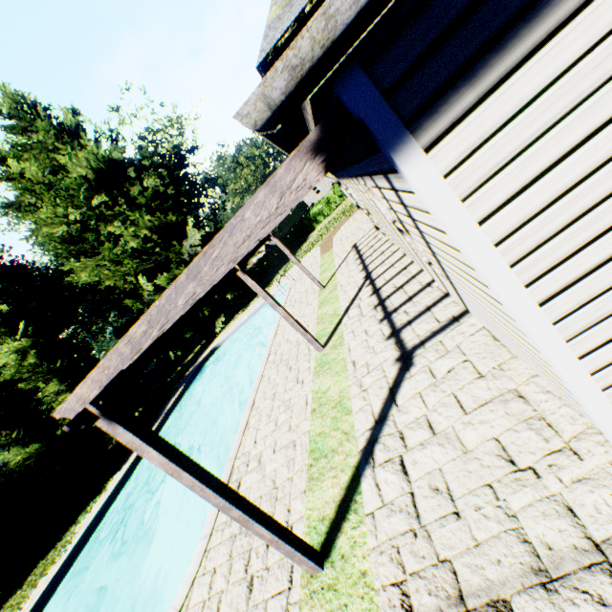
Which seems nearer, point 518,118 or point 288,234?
point 518,118

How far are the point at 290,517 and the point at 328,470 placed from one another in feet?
2.70

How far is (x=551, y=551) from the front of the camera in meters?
2.20

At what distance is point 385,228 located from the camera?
290 inches

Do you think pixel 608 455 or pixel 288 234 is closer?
pixel 608 455

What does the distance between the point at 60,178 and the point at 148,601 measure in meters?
29.0

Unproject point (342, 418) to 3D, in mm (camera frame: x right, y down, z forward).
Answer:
(620, 1893, 5156)

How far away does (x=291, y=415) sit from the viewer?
6.55 meters

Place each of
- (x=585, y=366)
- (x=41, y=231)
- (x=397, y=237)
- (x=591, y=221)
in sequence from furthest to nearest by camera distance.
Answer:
(x=41, y=231), (x=397, y=237), (x=585, y=366), (x=591, y=221)

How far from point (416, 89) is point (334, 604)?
170 inches

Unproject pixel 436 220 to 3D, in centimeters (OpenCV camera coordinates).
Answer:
(77, -51, 181)

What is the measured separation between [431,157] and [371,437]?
3.81 m

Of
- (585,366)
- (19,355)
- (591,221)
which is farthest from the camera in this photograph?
(19,355)

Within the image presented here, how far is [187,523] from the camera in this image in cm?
1222

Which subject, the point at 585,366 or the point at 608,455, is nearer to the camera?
the point at 585,366

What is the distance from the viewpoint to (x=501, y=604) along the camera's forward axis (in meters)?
2.19

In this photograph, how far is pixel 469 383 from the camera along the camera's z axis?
3775 mm

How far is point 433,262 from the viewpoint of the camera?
3.84 m

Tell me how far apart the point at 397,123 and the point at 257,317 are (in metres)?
22.0

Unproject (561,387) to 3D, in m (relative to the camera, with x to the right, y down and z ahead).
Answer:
(2.10, 0.67, 2.51)

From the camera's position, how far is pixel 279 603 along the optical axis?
3.48 metres

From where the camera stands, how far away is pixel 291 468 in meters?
5.19

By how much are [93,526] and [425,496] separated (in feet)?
49.7
